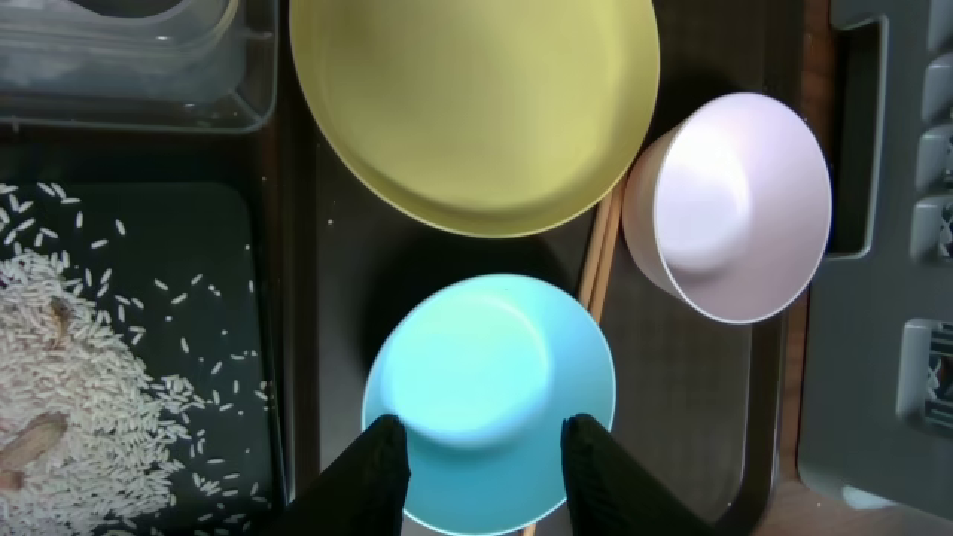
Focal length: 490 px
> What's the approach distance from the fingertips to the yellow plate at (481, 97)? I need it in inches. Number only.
7.5
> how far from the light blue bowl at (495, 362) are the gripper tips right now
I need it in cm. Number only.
16.5
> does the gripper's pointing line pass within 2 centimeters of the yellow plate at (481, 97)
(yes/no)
No
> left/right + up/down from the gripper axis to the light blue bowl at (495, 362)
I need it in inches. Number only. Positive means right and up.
(0.3, -3.4)
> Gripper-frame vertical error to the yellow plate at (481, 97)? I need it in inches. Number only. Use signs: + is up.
1.6
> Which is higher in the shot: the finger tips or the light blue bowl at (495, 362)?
The light blue bowl at (495, 362)
